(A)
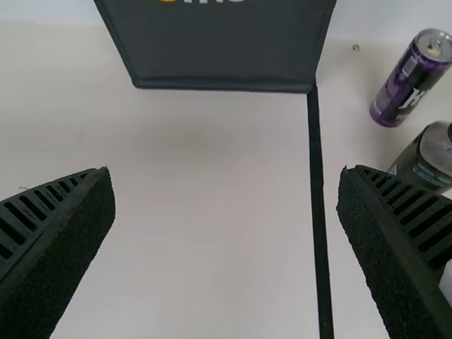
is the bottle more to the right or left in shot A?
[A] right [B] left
[A] right
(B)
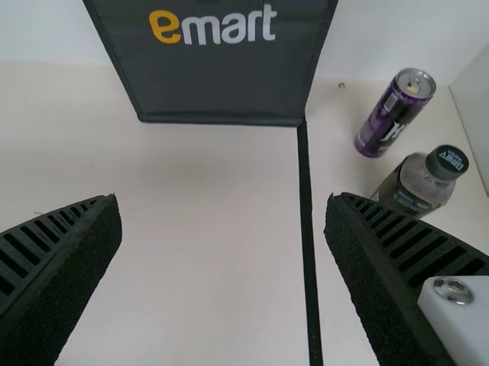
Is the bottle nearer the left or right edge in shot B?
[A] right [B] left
[A] right
